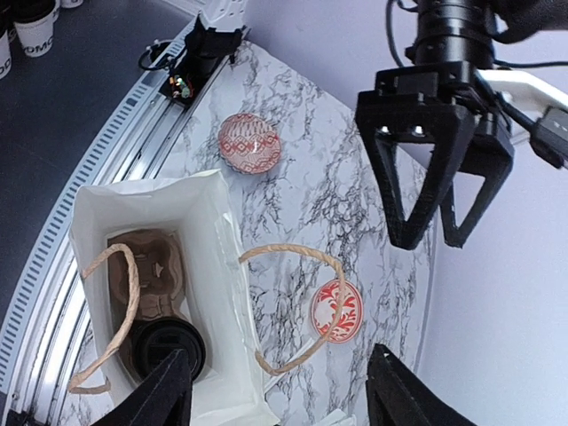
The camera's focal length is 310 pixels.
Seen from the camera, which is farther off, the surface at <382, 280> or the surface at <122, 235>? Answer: The surface at <382, 280> is farther.
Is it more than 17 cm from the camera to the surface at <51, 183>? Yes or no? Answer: yes
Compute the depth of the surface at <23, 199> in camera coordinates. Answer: 36.3 cm from the camera.
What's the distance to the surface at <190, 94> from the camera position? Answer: It's 52.5 cm away.
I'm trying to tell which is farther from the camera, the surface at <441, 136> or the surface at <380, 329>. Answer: The surface at <380, 329> is more distant.
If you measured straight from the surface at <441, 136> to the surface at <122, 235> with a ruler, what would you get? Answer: roughly 39.4 cm
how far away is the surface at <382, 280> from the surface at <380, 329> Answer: ~11.1 cm
